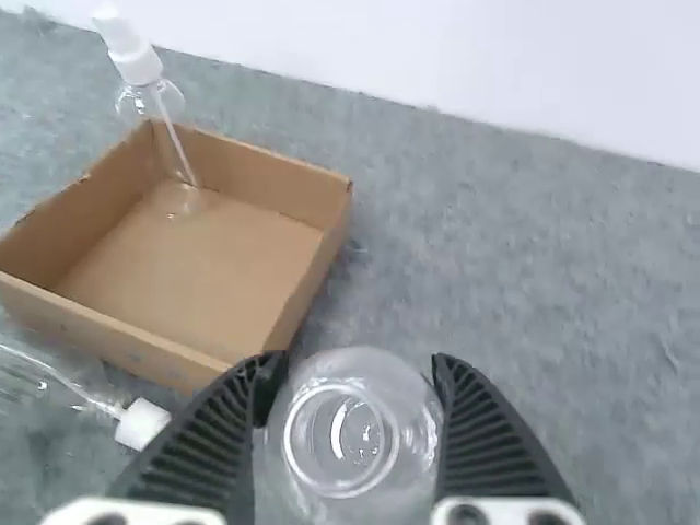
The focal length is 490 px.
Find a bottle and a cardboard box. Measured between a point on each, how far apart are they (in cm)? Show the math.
Bottle: at (147, 95), depth ≈ 28.9 cm
Cardboard box: at (178, 298), depth ≈ 31.7 cm
Gap across the image ≈ 12.0 cm
Depth gap = 31.7 - 28.9 = 2.8 cm
Distance = sqrt(gap across the image^2 + depth gap^2) = sqrt(12.0^2 + 2.8^2) = 12.3 cm
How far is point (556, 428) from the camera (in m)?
0.29
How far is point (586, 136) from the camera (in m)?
0.48
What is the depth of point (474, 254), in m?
0.37
